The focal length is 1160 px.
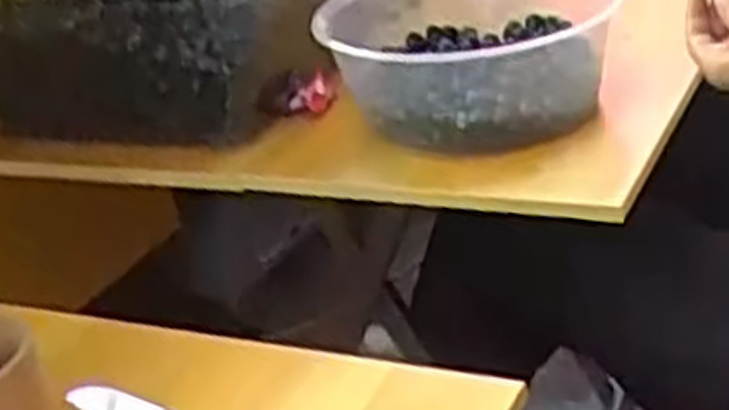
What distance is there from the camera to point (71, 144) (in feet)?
3.239

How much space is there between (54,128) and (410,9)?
0.365m

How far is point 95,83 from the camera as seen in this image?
0.968 metres

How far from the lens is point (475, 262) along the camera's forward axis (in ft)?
3.262

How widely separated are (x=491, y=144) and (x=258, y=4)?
242 millimetres

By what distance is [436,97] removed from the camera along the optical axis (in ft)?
2.778

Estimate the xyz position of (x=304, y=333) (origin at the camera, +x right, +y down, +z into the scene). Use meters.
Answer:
(-0.080, 0.174, 1.602)

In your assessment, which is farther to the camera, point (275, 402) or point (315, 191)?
point (315, 191)

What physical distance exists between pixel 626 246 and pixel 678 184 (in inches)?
3.31

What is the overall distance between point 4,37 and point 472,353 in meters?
0.508

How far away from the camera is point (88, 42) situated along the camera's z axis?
37.83 inches

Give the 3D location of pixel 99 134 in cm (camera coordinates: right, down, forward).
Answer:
(-21.9, -5.9, 99.3)

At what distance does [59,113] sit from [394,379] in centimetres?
49.7

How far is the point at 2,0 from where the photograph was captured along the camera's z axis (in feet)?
3.341

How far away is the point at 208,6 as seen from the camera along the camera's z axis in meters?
0.910

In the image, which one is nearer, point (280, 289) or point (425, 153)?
point (425, 153)

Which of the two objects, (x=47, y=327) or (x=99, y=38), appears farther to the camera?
(x=99, y=38)

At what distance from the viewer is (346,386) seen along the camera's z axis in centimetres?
64.3

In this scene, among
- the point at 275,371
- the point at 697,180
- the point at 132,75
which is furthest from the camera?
the point at 132,75

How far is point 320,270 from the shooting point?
151.0 centimetres

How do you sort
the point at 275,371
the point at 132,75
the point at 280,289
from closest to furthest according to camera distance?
1. the point at 275,371
2. the point at 132,75
3. the point at 280,289

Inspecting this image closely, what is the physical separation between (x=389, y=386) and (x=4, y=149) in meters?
0.538

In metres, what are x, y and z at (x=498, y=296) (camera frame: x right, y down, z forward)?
(0.119, 0.082, 1.029)
